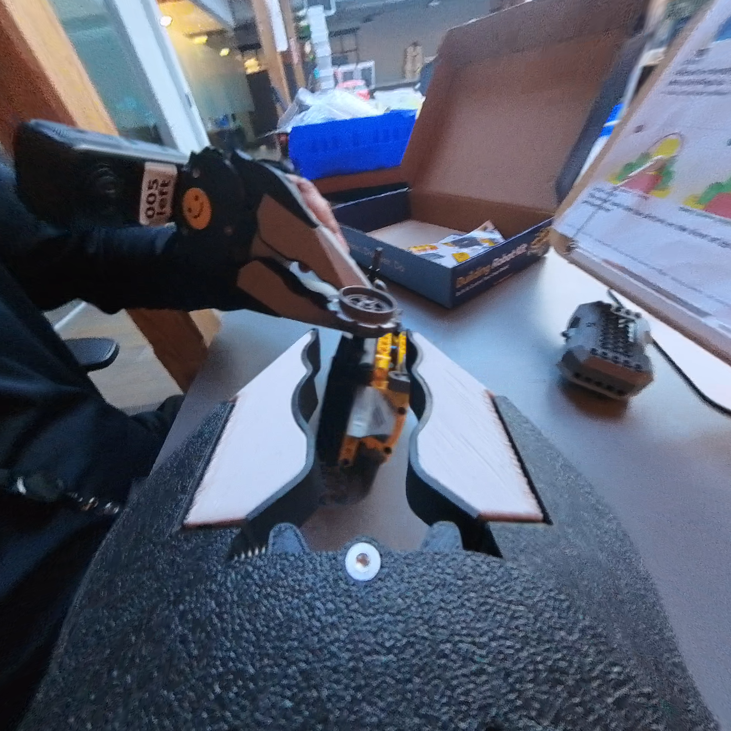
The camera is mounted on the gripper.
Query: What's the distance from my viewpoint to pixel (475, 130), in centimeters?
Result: 53.6cm
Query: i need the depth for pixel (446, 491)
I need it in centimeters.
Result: 6.8cm
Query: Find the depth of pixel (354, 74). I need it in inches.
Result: 187.7in
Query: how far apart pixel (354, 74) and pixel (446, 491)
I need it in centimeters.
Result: 655.0cm
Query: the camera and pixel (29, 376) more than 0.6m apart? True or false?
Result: False
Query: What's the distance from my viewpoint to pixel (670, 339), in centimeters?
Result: 30.7cm
